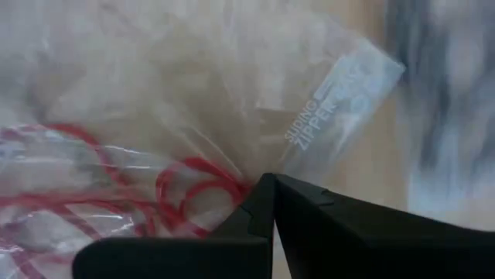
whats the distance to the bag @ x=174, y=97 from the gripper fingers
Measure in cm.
5.5 cm from the fingertips.
